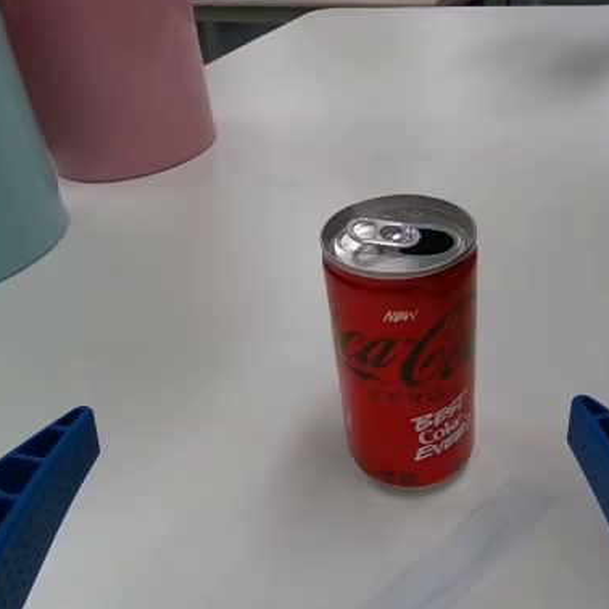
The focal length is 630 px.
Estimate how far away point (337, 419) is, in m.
0.281
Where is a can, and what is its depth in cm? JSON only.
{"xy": [406, 343], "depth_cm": 20.6}
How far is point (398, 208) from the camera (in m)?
0.226
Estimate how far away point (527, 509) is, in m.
0.234
